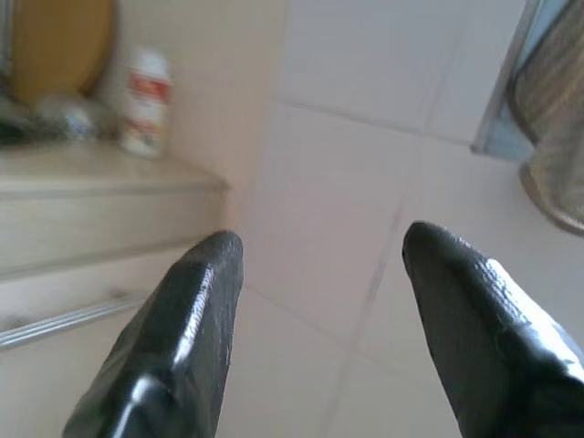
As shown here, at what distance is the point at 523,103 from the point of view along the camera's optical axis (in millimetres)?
354

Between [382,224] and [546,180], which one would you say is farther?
[382,224]

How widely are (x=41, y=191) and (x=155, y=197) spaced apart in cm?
12.2

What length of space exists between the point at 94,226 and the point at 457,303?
0.39m

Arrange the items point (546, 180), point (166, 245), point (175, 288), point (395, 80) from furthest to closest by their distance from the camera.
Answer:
point (166, 245), point (395, 80), point (546, 180), point (175, 288)

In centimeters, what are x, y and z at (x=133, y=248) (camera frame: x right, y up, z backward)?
(-18.5, -4.1, -42.9)

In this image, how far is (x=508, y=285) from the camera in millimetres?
66

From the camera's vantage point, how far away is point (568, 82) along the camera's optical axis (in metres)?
0.32

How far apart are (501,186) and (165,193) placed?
1.185 feet

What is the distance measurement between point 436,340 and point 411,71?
1.235ft

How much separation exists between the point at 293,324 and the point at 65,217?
0.969ft

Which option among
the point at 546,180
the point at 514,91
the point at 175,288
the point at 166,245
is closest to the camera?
the point at 175,288

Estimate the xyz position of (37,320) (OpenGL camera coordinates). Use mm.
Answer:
(-255, -107, -368)

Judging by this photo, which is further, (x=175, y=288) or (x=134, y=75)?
(x=134, y=75)

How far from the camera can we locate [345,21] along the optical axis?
0.44 meters

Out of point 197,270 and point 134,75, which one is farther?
point 134,75

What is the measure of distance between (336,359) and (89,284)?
0.30 m

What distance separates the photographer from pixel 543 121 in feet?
1.13

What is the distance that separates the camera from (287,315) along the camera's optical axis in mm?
496

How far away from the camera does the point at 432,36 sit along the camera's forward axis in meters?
0.39

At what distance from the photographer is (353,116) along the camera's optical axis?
0.44 metres

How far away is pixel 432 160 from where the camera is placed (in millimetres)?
391

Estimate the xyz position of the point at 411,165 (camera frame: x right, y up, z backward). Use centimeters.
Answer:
(12.7, 5.2, -40.4)
